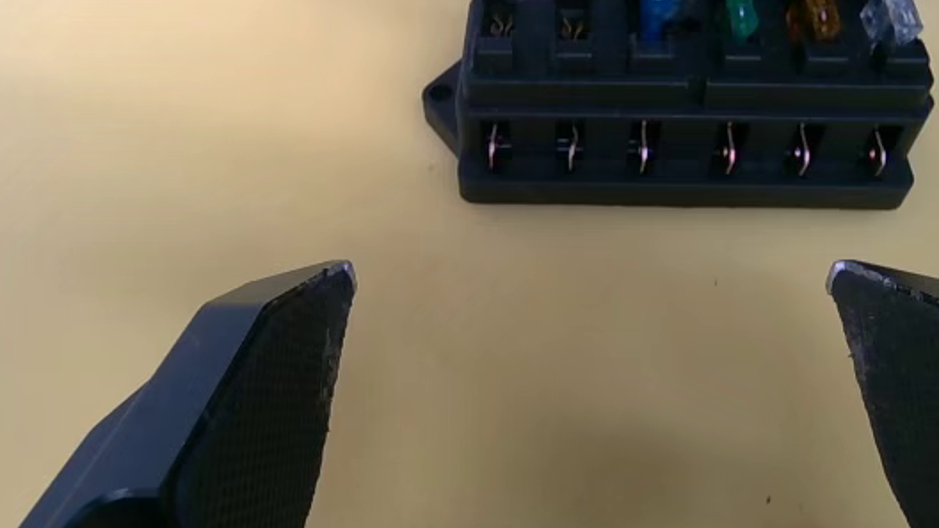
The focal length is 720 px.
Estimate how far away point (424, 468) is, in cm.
12.3
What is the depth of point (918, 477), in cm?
8.1
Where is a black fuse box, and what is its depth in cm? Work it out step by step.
Location: (559, 107)
Endpoints: (433, 81), (929, 89)
Apparent size = sqrt((929 - 433)^2 + (89 - 81)^2) = 496 px
True size: about 11.0 cm
Distance = focal length * true size / apparent size = 720 * 11.0 / 496 = 16.0 cm
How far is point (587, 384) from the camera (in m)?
0.14
